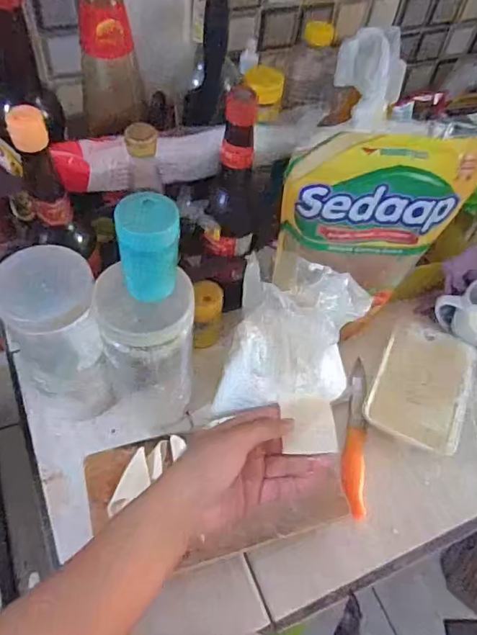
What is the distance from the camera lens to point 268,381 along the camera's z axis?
567mm

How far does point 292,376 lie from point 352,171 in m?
0.22

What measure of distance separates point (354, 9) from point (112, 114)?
13.19 inches

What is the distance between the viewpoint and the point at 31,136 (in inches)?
16.99

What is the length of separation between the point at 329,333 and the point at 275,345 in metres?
0.06

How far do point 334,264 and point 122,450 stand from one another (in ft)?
1.03

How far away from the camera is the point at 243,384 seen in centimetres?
57.9

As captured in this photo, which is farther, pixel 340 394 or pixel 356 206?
pixel 340 394

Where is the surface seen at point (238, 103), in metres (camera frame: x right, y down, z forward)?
(0.000, -0.210, 0.500)

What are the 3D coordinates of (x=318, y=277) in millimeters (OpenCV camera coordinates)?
(87, -44, 557)

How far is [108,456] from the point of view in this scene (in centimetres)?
52.5

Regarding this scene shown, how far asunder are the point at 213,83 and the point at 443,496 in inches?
20.65

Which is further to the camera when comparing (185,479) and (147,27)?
(147,27)

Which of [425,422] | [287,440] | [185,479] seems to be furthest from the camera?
[425,422]

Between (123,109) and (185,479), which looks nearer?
(185,479)

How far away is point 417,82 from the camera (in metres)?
0.79

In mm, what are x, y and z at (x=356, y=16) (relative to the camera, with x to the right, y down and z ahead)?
(147, -374, 636)

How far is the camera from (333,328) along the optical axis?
53.3 centimetres

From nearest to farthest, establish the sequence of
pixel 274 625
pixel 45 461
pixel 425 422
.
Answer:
pixel 274 625 → pixel 45 461 → pixel 425 422

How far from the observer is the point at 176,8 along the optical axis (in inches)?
20.96

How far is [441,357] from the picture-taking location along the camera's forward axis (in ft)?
2.19

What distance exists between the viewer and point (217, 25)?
1.568 feet

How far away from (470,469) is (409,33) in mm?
580
